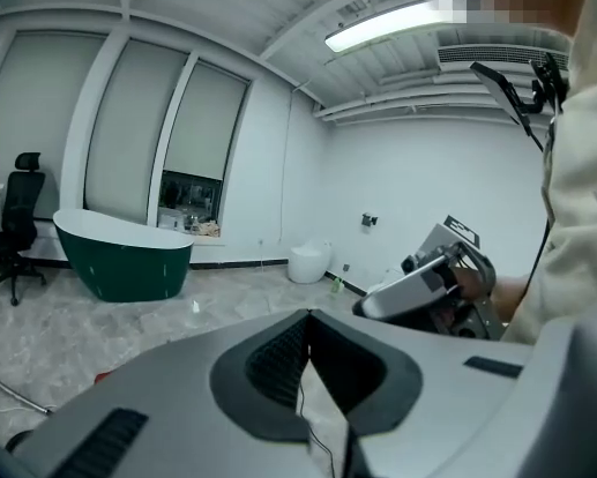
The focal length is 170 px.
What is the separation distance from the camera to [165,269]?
4.147 feet

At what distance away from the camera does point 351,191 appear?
7.953 ft

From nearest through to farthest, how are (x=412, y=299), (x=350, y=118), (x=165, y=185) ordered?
(x=412, y=299) → (x=165, y=185) → (x=350, y=118)

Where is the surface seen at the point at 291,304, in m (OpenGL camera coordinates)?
(-0.077, -0.706, -1.844)

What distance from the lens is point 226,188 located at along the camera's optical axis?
2028 mm

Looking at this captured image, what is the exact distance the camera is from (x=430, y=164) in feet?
5.36

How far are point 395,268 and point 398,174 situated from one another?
3.810 feet

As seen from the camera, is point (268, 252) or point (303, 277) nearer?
point (303, 277)

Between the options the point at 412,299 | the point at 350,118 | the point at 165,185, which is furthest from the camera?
the point at 350,118

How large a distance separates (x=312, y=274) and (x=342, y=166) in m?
1.68

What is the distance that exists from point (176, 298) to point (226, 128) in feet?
6.64

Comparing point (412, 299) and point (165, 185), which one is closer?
point (412, 299)

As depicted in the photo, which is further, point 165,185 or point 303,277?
point 303,277

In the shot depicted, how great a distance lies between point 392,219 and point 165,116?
2.86 m

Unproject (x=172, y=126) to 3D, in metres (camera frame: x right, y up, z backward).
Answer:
(-1.432, 1.240, -1.512)

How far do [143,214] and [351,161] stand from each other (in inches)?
110.81

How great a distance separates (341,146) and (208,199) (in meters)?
2.14

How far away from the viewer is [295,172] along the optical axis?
2.53 meters

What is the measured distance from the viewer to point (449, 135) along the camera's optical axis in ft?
4.68

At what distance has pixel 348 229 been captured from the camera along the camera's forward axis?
2.46 meters

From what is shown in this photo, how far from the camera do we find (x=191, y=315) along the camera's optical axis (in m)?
1.29

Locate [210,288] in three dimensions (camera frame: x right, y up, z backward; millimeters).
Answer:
(-940, -534, -1760)

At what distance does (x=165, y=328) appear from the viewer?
1.07 meters
